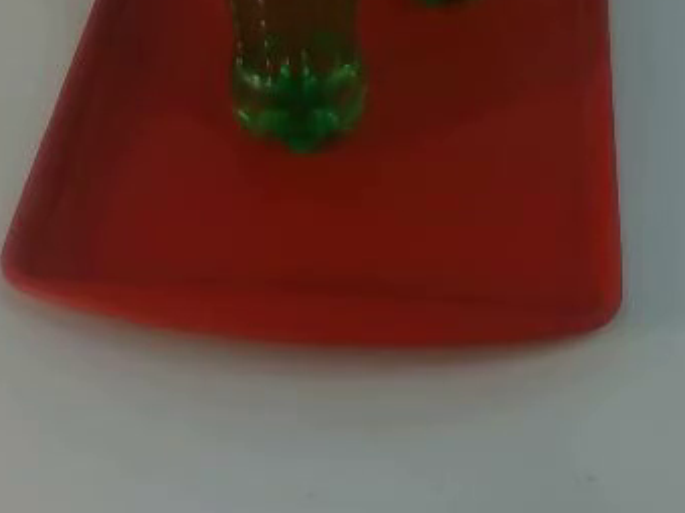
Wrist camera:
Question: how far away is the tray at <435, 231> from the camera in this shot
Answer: 0.537 m.

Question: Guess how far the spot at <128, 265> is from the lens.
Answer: 0.523 m.

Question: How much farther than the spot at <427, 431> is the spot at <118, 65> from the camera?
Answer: 0.136 m.

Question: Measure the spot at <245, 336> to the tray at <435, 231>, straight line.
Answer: 0.109 m.

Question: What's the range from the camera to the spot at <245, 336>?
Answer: 0.473 m.

